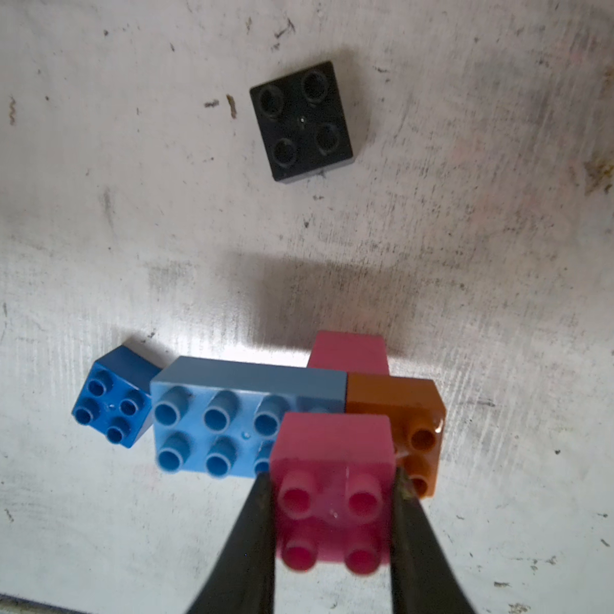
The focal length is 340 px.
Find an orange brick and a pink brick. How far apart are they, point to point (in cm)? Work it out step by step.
Orange brick: pixel (404, 399), depth ≈ 11.2 cm
Pink brick: pixel (332, 459), depth ≈ 8.4 cm
Offset across the image ≈ 2.4 cm
Depth offset = 11.2 - 8.4 = 2.8 cm
Distance = √(offset across the image² + depth offset²) = √(2.4² + 2.8²) = 3.7 cm
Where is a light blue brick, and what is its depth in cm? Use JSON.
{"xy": [223, 403], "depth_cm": 10.7}
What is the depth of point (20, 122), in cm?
15.1
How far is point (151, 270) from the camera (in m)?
0.164
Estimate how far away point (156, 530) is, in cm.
19.6
